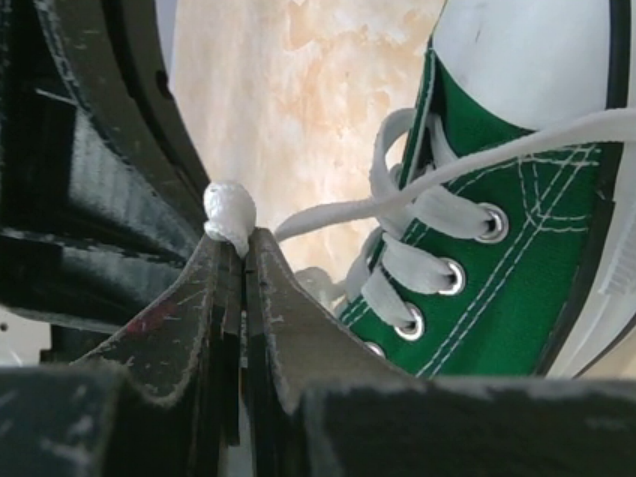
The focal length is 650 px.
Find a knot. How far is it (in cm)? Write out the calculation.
Pixel: (225, 198)
Edge pixels: (207, 220), (255, 220)
Apparent size = 255 − 207 = 48 px
Actual size ≈ 1.1 cm
Distance = focal length × actual size / apparent size = 650 × 1.1 / 48 = 14.9 cm
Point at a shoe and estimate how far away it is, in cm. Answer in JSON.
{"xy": [579, 123], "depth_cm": 13.1}
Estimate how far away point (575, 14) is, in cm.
13.0
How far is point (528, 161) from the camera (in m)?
0.14
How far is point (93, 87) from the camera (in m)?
0.16
